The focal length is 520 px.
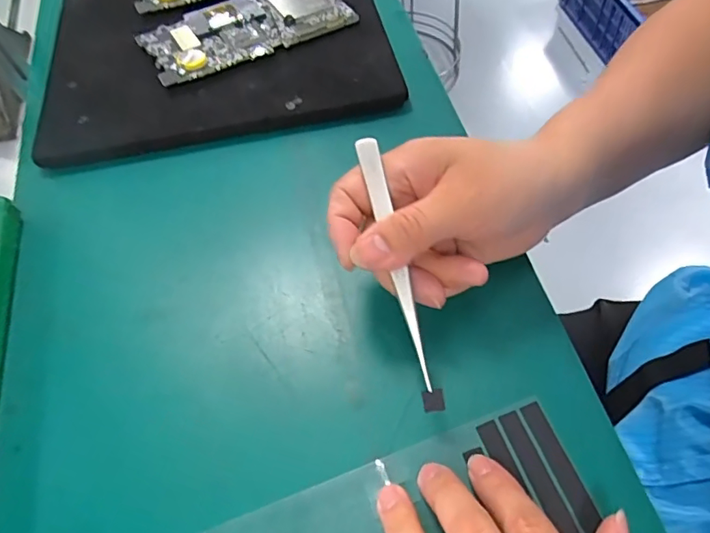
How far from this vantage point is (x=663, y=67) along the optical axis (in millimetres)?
280

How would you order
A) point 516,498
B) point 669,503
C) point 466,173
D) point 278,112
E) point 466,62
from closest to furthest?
point 516,498 → point 466,173 → point 669,503 → point 278,112 → point 466,62

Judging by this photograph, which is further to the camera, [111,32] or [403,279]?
[111,32]

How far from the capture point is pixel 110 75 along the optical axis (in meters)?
0.388

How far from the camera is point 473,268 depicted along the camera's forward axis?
24.6 centimetres

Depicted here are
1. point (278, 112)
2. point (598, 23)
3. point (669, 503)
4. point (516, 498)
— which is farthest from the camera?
point (598, 23)

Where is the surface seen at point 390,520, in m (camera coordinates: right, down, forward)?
(0.016, 0.108, 0.221)

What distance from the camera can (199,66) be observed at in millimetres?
378

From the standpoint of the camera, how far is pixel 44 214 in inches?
13.49

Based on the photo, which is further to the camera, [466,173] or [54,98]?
[54,98]

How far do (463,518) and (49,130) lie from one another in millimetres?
350

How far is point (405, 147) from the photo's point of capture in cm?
25.4

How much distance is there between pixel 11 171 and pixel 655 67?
40.3 centimetres

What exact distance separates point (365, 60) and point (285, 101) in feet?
0.224

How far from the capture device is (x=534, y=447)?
24.5 centimetres

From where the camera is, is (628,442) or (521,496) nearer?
(521,496)

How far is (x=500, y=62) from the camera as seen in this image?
1.646 m

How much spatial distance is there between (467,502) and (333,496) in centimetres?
6.9

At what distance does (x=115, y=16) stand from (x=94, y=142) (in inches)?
5.18

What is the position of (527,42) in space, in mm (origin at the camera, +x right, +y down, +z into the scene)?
(533, -691, 1567)

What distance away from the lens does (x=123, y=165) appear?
34.9cm

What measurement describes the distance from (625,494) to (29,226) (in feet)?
1.192

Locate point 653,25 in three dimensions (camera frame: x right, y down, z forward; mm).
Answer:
(185, -149, 309)
